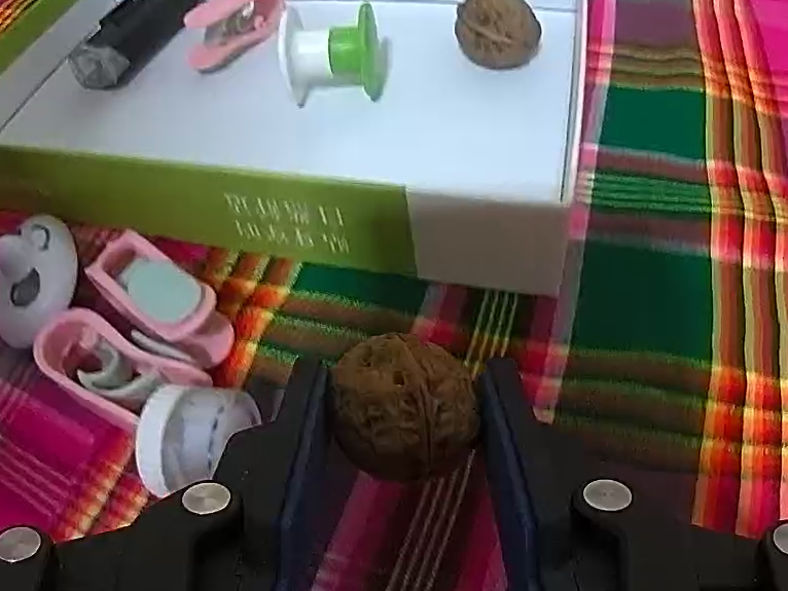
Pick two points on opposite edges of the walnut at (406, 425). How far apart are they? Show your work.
Actual span ≈ 2.8 cm
Opposite edges: (393, 333), (415, 481)
Span in the image = sqrt((415 - 393)^2 + (481 - 333)^2) = 150 px
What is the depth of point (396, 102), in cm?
22.1
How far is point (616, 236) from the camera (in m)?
0.172
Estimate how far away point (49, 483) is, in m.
0.137
